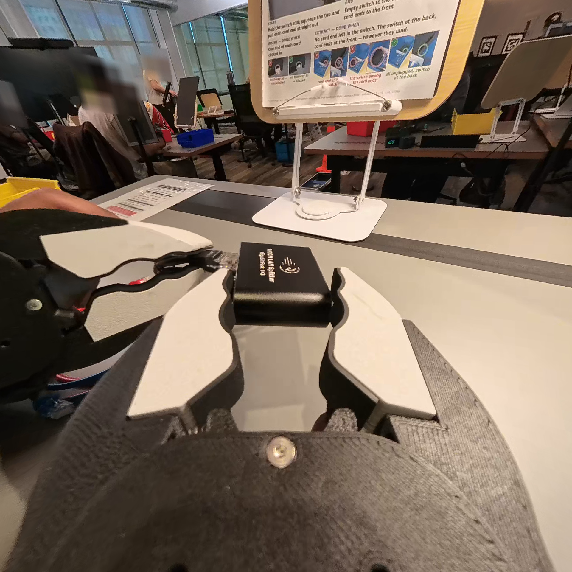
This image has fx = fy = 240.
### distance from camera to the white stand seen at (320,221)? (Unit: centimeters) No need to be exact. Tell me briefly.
Looks like 43 centimetres.

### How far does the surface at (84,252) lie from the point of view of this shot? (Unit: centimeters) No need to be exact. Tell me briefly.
It's about 13 centimetres away.

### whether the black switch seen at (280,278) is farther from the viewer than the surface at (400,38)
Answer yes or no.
No.

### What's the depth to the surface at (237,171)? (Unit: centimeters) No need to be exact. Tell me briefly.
It's roughly 389 centimetres from the lens.

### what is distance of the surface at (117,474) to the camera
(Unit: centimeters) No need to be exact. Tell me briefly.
Roughly 5 centimetres from the viewpoint.

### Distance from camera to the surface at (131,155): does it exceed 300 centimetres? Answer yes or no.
No.

